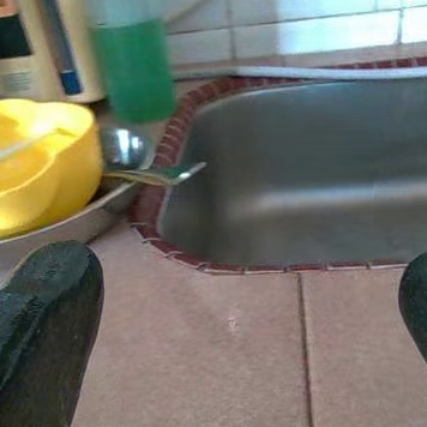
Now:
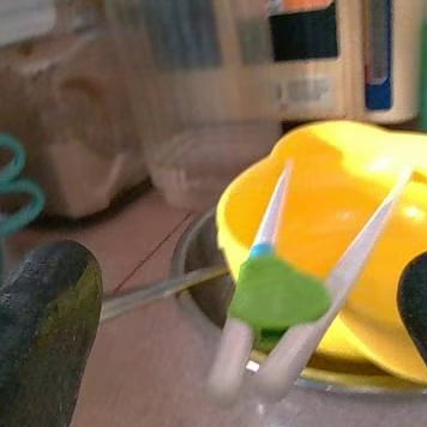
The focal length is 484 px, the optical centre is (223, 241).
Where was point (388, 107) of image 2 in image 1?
[80, 91]
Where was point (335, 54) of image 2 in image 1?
[29, 53]
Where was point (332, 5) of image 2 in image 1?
[17, 14]
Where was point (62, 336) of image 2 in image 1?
on the gripper
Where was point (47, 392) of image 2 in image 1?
on the gripper
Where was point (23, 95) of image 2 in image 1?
out of view
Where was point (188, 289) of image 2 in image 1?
out of view
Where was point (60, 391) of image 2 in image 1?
on the gripper
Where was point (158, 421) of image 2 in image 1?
out of view
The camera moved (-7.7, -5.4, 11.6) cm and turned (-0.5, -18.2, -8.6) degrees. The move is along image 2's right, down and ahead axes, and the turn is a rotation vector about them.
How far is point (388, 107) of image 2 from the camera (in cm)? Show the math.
In image 1: (80, 91)
Lens distortion: small
Without the rotation = (80, 91) rotated by (0.5, 18.2, 8.6) degrees = (260, 84)
Parallax in x = 260 − 388 = -128 px
Pixels from centre = 260 − 223 = 37 px
Depth = (focal length × move right − pixels from centre × move ahead) ÷ parallax = (484 × (-7.7) − 37 × 11.6) ÷ (-128) = (-3726.8 − 429.2) ÷ (-128) = -4156 ÷ (-128) = 32.5 cm
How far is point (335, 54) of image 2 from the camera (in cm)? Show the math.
In image 1: (29, 53)
Lens distortion: small
Without the rotation = (29, 53) rotated by (0.5, 18.2, 8.6) degrees = (219, 46)
Parallax in x = 219 − 335 = -116 px
Pixels from centre = 219 − 223 = -4 px
Depth = (focal length × move right − pixels from centre × move ahead) ÷ parallax = (484 × (-7.7) − (-4) × 11.6) ÷ (-116) = (-3726.8 − (-46.4)) ÷ (-116) = -3680.4 ÷ (-116) = 31.7 cm
